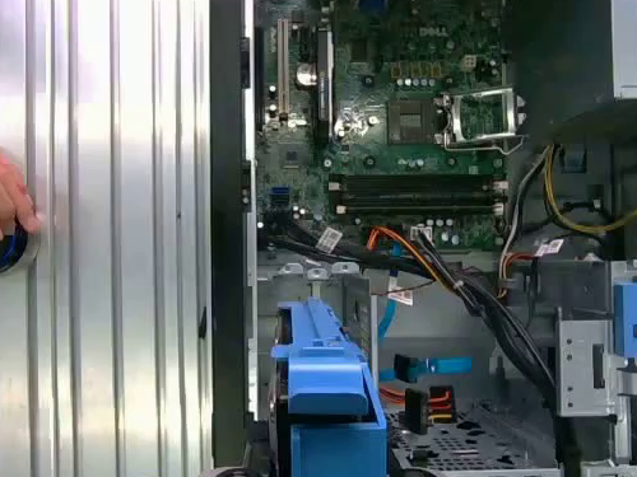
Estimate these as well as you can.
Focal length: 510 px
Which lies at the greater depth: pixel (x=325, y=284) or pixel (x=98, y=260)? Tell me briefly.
Comparing pixel (x=98, y=260) and pixel (x=325, y=284), the more distant object is pixel (x=98, y=260).
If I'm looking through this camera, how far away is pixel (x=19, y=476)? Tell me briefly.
Pixel (x=19, y=476) has a depth from the camera of 45.1 cm.
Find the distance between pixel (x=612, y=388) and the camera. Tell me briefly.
From the lens, pixel (x=612, y=388) is about 32.9 cm away.
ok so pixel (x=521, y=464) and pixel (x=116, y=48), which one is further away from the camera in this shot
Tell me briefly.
Seen from the camera, of pixel (x=521, y=464) and pixel (x=116, y=48) the further one is pixel (x=116, y=48).
